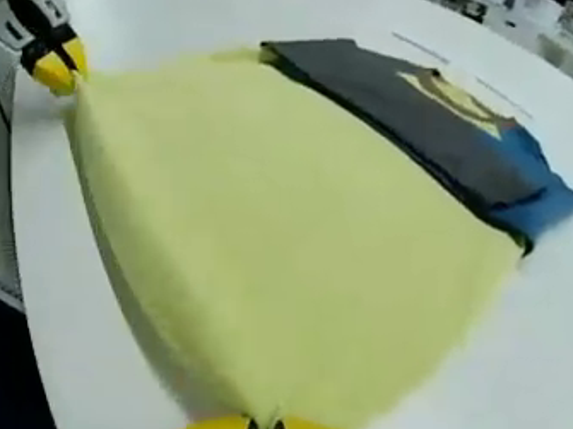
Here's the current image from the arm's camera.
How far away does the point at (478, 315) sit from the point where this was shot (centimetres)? It's roughly 17.1 centimetres from the lens.
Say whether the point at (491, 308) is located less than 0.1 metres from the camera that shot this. No.
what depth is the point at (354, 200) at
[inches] That's 8.6 inches.
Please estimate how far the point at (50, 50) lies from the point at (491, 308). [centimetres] Estimated: 37.7 centimetres.
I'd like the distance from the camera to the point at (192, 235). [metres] Close to 0.178 metres.
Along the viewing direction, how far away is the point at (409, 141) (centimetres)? Estimated at 27.6 centimetres.
